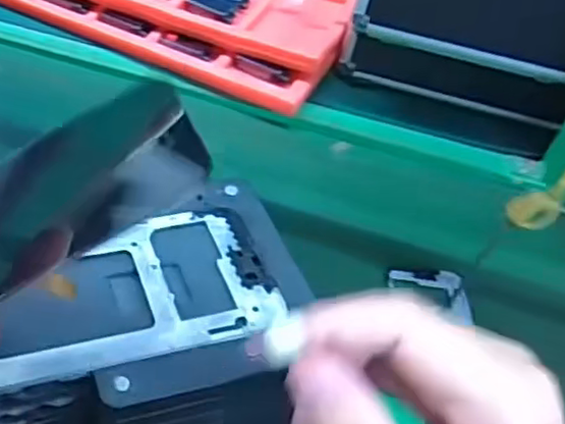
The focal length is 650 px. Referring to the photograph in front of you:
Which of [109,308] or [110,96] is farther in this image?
[110,96]

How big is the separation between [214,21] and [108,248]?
667 mm

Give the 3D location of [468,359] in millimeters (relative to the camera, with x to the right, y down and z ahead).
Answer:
(53, 44, 209)

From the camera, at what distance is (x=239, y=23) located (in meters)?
0.91

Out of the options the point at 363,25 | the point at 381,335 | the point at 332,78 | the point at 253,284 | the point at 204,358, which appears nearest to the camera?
the point at 381,335

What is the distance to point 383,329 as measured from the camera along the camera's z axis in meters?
0.21

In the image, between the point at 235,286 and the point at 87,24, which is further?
the point at 87,24

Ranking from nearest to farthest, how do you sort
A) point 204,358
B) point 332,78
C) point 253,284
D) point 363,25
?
point 204,358
point 253,284
point 363,25
point 332,78

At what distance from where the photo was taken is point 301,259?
704 millimetres

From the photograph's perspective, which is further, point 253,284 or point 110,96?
point 110,96

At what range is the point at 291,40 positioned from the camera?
0.89 metres

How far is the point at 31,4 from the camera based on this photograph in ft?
3.05

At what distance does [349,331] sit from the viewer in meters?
0.21

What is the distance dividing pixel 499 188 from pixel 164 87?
0.44 m

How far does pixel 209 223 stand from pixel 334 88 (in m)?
0.65

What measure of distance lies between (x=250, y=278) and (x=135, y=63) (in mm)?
674

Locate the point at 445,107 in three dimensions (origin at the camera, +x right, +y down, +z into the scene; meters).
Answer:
(0.205, -0.137, 0.920)

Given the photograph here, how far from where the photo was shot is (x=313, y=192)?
83.3cm

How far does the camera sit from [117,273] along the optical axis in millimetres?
292

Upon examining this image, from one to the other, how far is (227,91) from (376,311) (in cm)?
70.0

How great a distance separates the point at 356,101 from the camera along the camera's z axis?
3.102 feet

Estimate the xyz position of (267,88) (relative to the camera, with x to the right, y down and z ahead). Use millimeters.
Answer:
(-23, -162, 867)

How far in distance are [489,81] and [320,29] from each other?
0.716 ft
